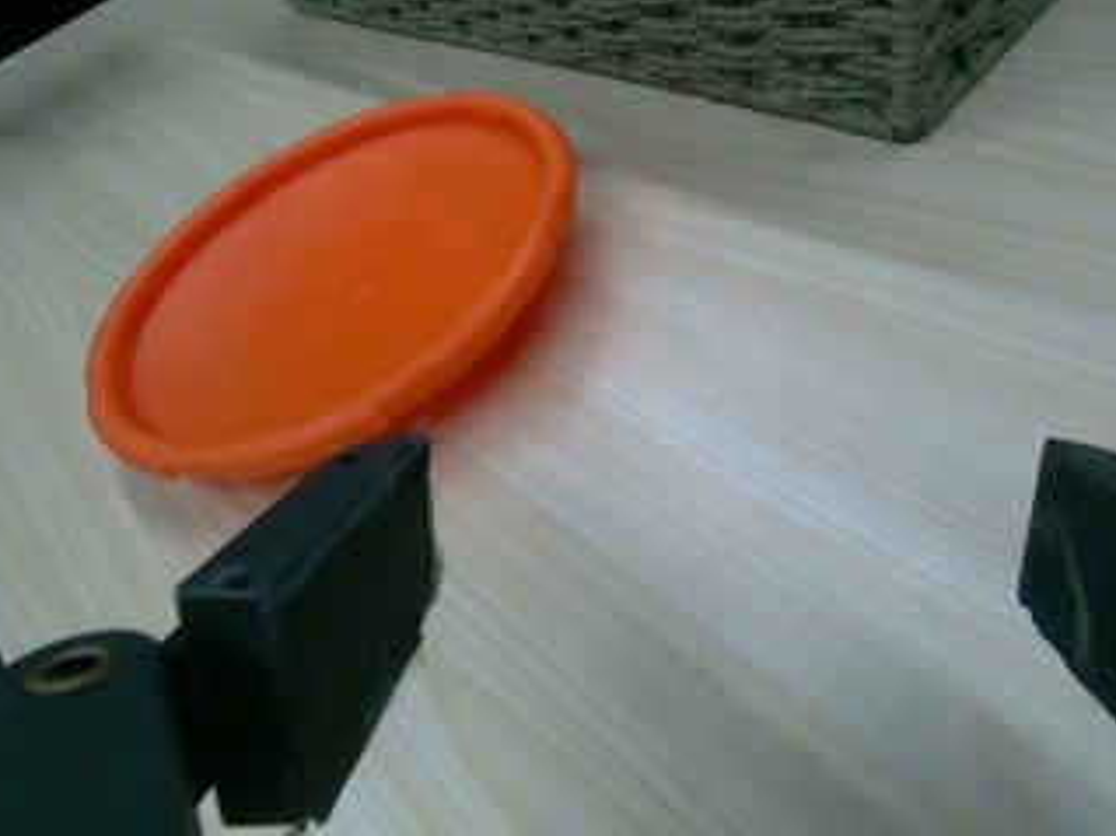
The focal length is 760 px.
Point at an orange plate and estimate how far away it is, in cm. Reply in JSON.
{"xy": [348, 274], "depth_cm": 23.7}
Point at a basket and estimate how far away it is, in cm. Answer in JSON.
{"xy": [862, 64], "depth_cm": 20.1}
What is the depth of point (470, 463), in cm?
18.3
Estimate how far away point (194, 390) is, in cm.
21.4
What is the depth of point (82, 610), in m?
0.19
